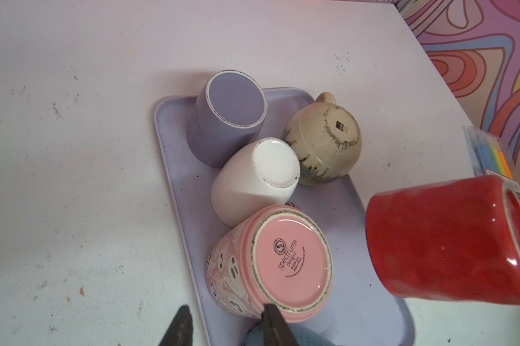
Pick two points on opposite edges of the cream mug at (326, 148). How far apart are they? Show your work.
Physical size ≈ 9.4 cm
Edge pixels: (311, 105), (337, 178)
Apparent size = sqrt((337 - 311)^2 + (178 - 105)^2) = 77 px
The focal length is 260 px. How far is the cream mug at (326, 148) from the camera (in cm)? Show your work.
Distance = focal length * physical size / apparent size = 260 * 9.4 / 77 = 31.7 cm
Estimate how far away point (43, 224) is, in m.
0.267
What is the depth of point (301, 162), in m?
0.330
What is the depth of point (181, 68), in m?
0.395
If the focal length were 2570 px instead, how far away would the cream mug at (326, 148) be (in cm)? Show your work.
Distance = focal length * physical size / apparent size = 2570 * 9.4 / 77 = 313.7 cm
